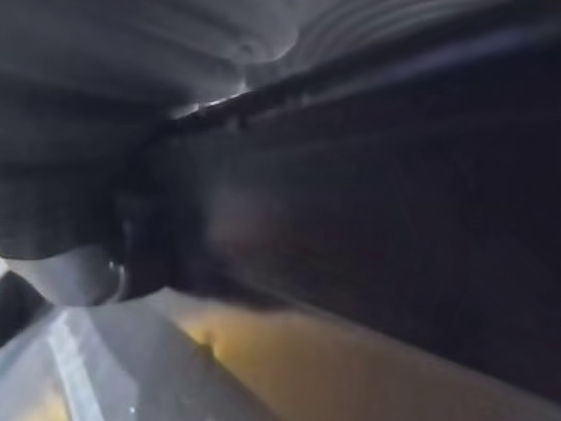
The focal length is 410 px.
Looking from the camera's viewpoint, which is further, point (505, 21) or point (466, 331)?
point (466, 331)

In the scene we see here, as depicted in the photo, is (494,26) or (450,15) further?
(450,15)

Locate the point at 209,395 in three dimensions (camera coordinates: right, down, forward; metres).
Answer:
(-0.016, 0.042, 0.091)

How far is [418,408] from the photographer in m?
0.071

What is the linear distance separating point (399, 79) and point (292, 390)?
0.203 feet

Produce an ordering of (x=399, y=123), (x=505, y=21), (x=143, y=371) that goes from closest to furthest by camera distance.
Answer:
(x=505, y=21) → (x=399, y=123) → (x=143, y=371)

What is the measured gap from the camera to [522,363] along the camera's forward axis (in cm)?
6.5

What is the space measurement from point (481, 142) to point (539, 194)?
12mm

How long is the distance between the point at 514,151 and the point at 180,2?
0.049m

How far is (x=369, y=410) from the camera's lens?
0.075 metres

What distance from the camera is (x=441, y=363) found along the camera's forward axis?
7.2 cm

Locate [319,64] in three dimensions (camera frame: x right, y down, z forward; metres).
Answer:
(0.007, -0.024, 0.071)

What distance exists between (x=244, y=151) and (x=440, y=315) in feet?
0.144

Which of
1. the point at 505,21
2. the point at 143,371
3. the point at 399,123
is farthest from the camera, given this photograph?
the point at 143,371

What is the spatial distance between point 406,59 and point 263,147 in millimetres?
25

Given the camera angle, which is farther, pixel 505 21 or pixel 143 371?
pixel 143 371

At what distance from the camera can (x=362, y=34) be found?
7.1cm

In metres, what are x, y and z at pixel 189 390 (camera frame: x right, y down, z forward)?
(-0.021, 0.042, 0.093)

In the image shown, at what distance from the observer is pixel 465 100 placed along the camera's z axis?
0.206 ft

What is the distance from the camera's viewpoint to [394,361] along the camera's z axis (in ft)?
0.248

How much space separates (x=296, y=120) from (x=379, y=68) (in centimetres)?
1.5

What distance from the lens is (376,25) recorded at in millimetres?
70

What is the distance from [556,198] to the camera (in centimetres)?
6.0
